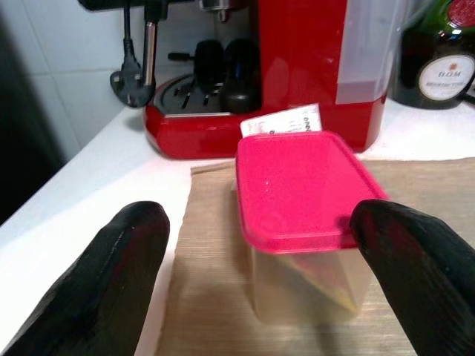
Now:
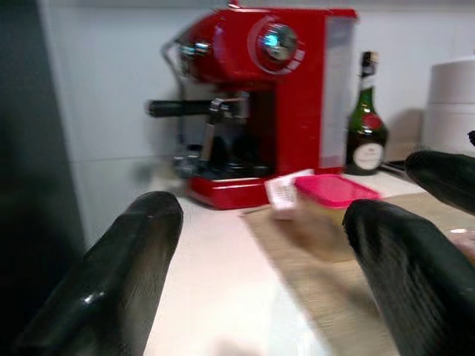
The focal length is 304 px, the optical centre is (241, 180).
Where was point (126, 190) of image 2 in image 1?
[108, 110]
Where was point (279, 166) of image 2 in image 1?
[266, 98]
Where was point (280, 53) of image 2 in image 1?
out of view
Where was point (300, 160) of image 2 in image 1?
[304, 89]
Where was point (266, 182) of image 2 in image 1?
[243, 123]
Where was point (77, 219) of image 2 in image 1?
[54, 142]
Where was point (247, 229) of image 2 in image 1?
[182, 204]
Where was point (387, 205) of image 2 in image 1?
on the gripper
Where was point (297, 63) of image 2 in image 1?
out of view
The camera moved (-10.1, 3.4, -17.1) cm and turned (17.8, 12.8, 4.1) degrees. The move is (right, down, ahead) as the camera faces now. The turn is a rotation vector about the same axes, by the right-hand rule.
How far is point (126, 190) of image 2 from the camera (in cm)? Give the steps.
Same point in image 1: (108, 110)
Lens distortion: small
Without the rotation = (108, 110) rotated by (-17.8, -12.8, -4.1) degrees = (18, 217)
Parallax in x = 18 - 126 = -108 px
Pixels from centre = 18 - 241 = -223 px
Depth = (focal length · move right - pixels from centre · move ahead) / parallax = (304 · (-10.1) - (-223) · (-17.1)) / (-108) = (-3070.4 - 3813.3) / (-108) = -6883.7 / (-108) = 63.7 cm
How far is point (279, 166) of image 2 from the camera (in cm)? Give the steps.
Same point in image 1: (266, 98)
Lens distortion: small
Without the rotation = (266, 98) rotated by (-17.8, -12.8, -4.1) degrees = (195, 195)
Parallax in x = 195 - 279 = -84 px
Pixels from centre = 195 - 241 = -46 px
Depth = (focal length · move right - pixels from centre · move ahead) / parallax = (304 · (-10.1) - (-46) · (-17.1)) / (-84) = (-3070.4 - 786.6) / (-84) = -3857 / (-84) = 45.9 cm
